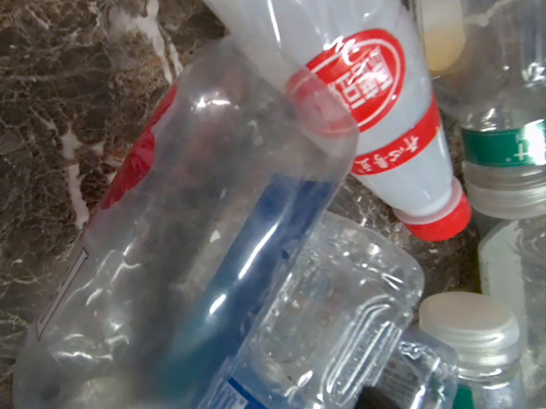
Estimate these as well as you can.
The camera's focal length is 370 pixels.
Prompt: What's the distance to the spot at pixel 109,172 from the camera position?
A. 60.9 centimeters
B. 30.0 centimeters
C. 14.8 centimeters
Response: C. 14.8 centimeters

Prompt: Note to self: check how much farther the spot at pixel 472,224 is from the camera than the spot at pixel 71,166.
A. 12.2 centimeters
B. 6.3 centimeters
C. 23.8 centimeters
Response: A. 12.2 centimeters

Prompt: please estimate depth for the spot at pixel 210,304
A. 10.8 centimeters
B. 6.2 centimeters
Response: A. 10.8 centimeters

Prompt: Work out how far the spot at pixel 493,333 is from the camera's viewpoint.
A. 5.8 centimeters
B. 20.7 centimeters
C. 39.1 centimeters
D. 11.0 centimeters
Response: B. 20.7 centimeters

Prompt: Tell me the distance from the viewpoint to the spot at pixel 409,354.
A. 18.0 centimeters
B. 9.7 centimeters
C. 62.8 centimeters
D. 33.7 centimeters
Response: A. 18.0 centimeters

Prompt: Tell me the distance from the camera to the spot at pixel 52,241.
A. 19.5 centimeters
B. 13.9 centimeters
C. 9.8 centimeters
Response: B. 13.9 centimeters

